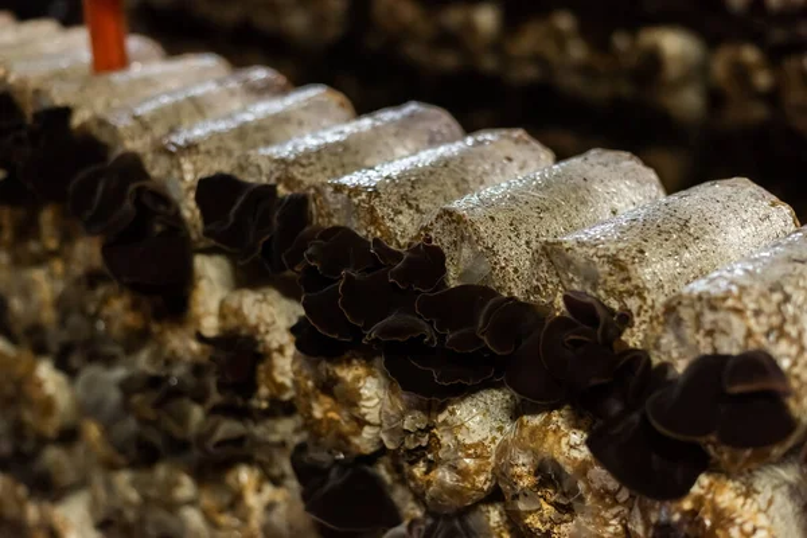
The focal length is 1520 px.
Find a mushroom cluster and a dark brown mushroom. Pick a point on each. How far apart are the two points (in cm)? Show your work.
Mushroom cluster: at (534, 359), depth ≈ 94.7 cm
Dark brown mushroom: at (724, 405), depth ≈ 86.4 cm
Offset across the image ≈ 10.3 cm
Depth offset = 94.7 - 86.4 = 8.3 cm
Straight-line distance = sqrt(offset across the image^2 + depth offset^2) = sqrt(10.3^2 + 8.3^2) = 13.2 cm
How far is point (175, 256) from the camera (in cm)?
121.3
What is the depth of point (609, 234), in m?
0.976
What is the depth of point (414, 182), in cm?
110.4
